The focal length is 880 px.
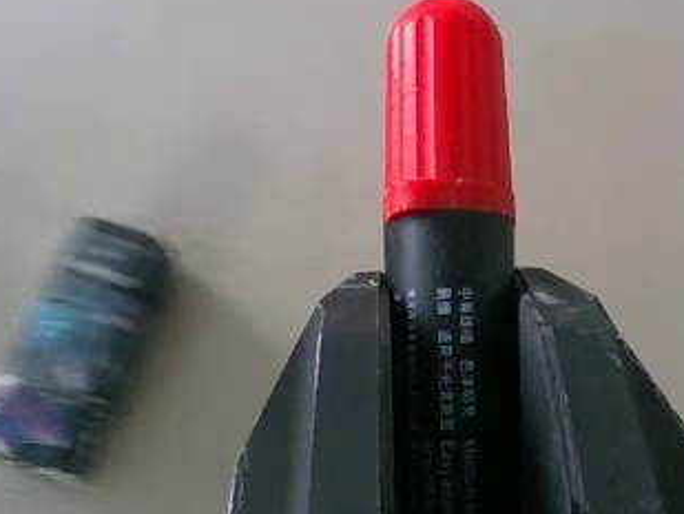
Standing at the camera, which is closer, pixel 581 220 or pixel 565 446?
pixel 565 446

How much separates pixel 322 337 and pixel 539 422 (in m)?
0.026

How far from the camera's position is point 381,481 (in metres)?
0.080

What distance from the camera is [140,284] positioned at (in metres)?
0.145

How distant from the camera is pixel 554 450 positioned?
0.085m

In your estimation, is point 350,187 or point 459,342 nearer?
point 459,342

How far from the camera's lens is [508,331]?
0.355ft

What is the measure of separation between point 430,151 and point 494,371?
0.029 m

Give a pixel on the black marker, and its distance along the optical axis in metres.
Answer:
(450, 231), 0.109 metres

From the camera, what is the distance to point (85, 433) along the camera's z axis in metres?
0.137

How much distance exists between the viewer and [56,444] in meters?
0.136

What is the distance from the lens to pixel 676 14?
175 millimetres

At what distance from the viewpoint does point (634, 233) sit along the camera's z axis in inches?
6.26

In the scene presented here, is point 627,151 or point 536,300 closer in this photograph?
point 536,300

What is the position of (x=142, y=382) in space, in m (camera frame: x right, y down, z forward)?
(-0.035, 0.022, 0.157)

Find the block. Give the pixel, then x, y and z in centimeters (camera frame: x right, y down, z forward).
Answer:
[65,348], at (-4.4, 1.5, 14.1)

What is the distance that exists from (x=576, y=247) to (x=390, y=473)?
3.51 inches

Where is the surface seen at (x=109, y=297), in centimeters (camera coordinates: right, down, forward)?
(-3.8, 0.7, 14.4)
